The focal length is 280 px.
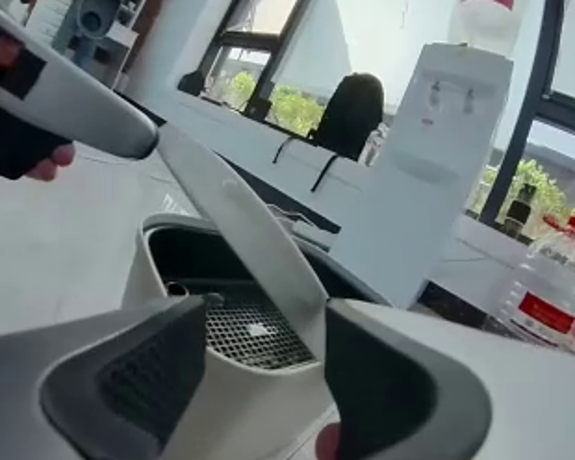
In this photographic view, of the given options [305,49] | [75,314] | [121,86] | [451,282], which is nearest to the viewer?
[75,314]

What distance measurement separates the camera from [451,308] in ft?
3.293

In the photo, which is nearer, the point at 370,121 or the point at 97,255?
the point at 97,255

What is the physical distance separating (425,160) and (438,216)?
0.542 feet

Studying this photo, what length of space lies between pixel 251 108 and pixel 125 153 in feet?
6.399

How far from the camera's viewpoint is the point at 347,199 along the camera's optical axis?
49.19 inches

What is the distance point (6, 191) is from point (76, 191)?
0.175 m

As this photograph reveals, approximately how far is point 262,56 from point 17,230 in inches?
87.47

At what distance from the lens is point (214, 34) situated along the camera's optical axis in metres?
2.240

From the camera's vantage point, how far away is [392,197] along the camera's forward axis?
0.825 meters

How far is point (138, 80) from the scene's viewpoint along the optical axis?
2522mm

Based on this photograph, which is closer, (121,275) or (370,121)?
(121,275)

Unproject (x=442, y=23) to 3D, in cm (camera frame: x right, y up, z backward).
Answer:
(96.4, 117.2, -126.6)

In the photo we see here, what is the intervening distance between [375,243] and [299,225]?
1.261 ft

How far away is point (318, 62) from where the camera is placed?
1.725 meters

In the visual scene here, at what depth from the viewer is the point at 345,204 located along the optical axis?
4.104 feet

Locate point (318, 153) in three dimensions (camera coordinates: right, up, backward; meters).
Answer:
(0.155, 0.375, -1.337)

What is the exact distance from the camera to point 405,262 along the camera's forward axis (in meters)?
0.802

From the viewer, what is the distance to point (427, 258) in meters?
0.771

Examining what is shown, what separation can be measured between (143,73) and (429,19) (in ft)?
9.081

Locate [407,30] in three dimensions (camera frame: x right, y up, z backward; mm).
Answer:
(779, 1193, -1386)

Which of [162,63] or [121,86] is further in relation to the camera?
[121,86]

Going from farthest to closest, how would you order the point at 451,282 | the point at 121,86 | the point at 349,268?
the point at 121,86 > the point at 451,282 > the point at 349,268
